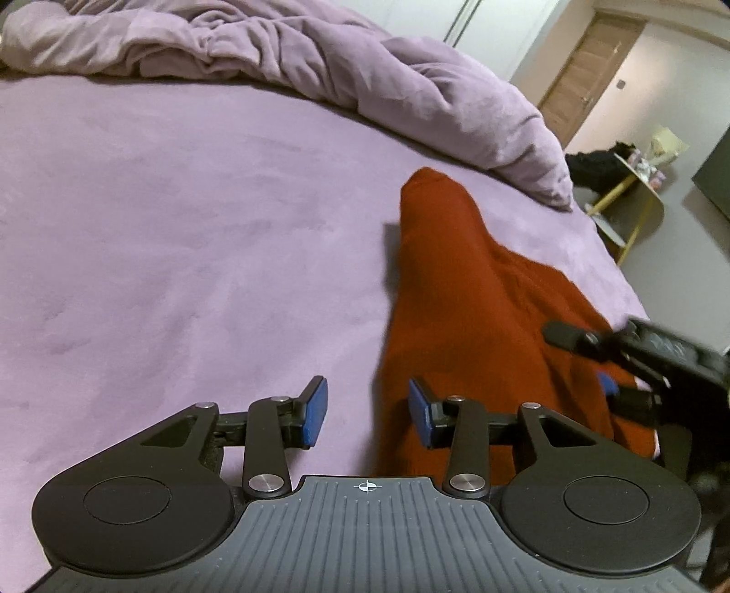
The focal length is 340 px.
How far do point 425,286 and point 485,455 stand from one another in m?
0.153

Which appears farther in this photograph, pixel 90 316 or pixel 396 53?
pixel 396 53

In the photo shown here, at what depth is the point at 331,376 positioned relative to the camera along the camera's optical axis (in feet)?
0.643

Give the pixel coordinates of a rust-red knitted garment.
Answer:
(474, 310)

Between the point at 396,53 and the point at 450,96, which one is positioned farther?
the point at 396,53

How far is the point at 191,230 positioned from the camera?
9.13 inches

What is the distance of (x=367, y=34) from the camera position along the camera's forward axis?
1.523 feet

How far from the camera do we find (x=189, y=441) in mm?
71

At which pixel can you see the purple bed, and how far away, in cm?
[182, 228], 22.9 cm

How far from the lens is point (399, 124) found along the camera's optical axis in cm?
49.1

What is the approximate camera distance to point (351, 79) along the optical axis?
0.463 metres

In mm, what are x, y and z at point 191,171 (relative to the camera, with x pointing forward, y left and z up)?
(278, 165, 125)

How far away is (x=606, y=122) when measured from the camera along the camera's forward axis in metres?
2.025

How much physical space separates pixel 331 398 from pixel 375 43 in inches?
22.06

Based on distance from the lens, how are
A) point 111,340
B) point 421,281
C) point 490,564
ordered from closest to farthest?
1. point 490,564
2. point 111,340
3. point 421,281

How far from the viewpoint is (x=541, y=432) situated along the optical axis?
0.076 metres

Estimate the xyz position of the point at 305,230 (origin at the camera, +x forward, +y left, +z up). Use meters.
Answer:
(0.277, 0.049, 0.059)

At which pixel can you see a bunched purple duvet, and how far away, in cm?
(319, 59), 46.0 cm

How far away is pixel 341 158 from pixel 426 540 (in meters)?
0.405

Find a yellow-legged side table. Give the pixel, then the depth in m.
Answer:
(613,195), 1.550 m

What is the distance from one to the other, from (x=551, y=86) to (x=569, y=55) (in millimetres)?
482
